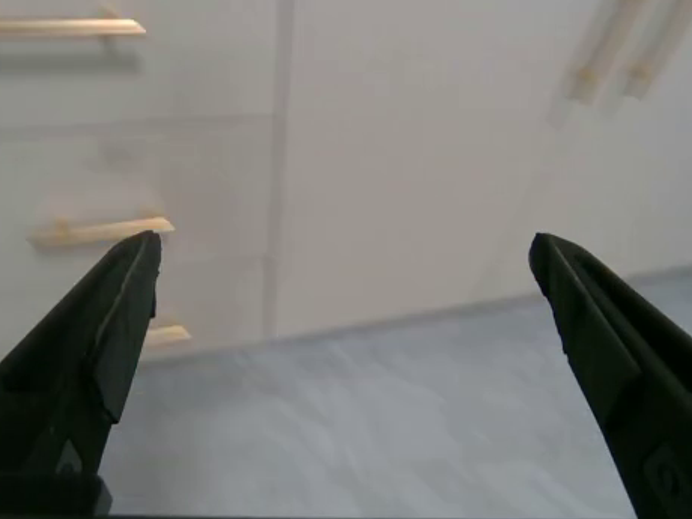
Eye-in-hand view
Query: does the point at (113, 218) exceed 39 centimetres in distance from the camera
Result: Yes.
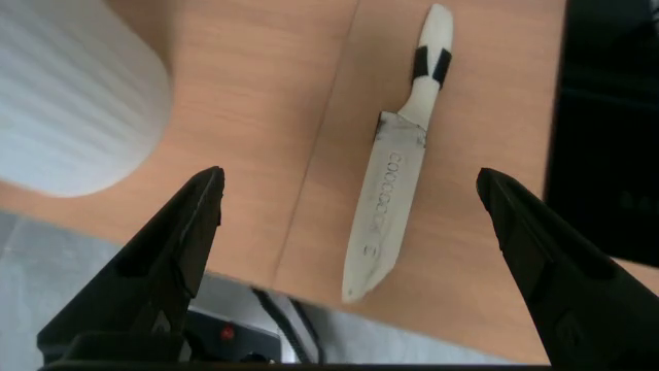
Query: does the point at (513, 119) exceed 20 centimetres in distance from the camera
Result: Yes.
